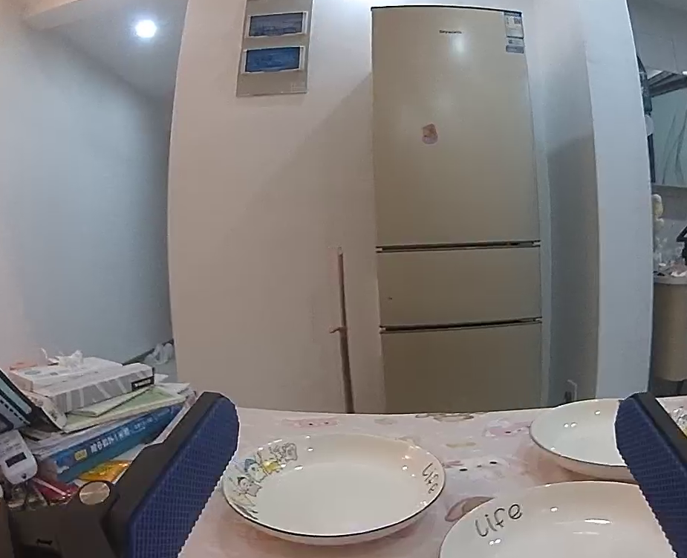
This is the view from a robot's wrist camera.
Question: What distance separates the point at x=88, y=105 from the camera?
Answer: 2.868 meters

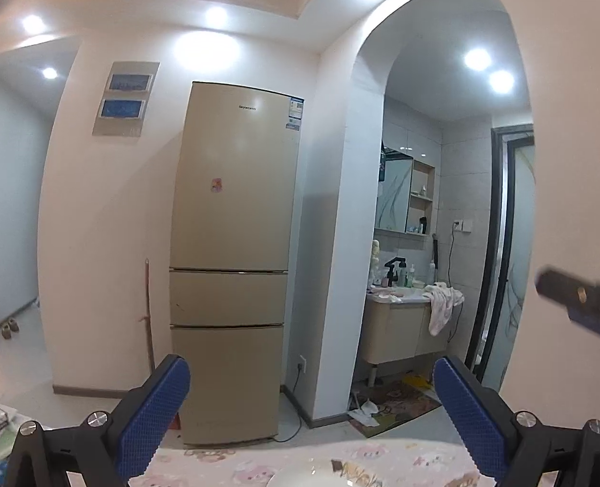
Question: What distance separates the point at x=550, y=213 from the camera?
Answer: 0.509 meters

